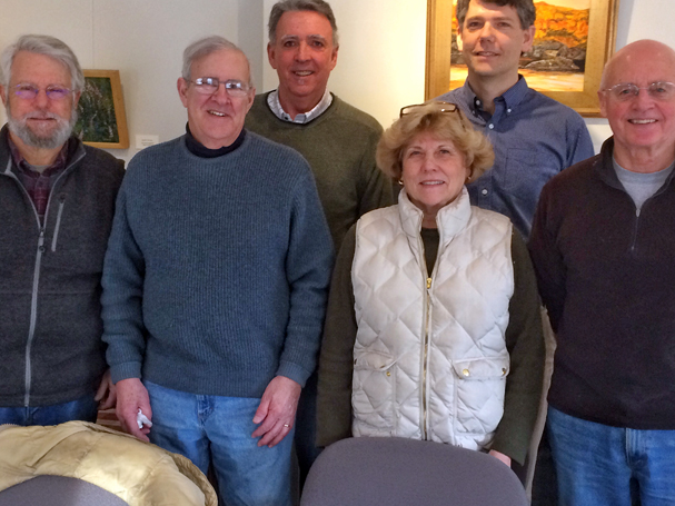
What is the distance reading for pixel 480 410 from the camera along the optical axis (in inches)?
59.7

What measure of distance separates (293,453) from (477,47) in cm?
140

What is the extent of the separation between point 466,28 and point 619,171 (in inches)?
28.5

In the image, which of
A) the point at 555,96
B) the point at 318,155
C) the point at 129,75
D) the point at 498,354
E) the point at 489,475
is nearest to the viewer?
the point at 489,475

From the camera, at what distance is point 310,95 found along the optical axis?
2036 mm

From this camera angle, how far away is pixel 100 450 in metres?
1.34

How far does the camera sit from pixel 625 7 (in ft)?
7.48

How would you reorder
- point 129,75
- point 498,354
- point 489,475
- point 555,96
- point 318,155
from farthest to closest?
point 129,75, point 555,96, point 318,155, point 498,354, point 489,475

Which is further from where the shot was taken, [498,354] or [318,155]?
[318,155]

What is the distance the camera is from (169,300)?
1.60 meters

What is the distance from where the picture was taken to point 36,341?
164 cm

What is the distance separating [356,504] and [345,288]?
20.3 inches

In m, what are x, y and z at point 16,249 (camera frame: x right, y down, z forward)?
(-0.79, -0.01, 1.61)

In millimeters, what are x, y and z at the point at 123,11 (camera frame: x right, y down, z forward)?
(-984, -1113, 2973)

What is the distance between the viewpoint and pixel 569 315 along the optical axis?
156 cm

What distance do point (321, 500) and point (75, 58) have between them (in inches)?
49.9

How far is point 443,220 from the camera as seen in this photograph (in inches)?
59.9

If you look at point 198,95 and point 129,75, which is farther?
point 129,75

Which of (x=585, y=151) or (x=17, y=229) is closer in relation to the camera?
(x=17, y=229)

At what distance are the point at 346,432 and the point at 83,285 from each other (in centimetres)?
76

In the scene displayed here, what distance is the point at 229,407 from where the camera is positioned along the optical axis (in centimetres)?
162

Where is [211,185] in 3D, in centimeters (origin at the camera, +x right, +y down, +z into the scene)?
(-31, -17, 160)

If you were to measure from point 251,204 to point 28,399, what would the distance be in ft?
2.43
